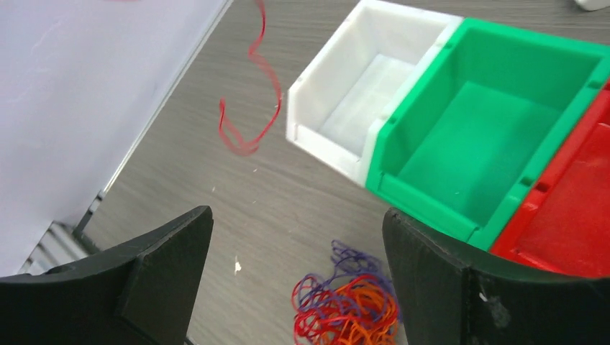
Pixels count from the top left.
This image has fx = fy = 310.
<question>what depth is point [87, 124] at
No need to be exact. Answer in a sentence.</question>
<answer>It's about 57 cm away.</answer>
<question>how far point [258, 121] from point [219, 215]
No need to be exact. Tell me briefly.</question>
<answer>Just about 15 cm.</answer>
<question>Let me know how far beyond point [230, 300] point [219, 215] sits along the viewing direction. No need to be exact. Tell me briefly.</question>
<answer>Roughly 6 cm farther from the camera.</answer>
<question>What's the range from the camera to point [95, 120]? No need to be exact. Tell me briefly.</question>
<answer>Depth: 58 cm.</answer>
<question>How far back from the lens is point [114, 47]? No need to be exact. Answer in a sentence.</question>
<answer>That's 56 cm.</answer>
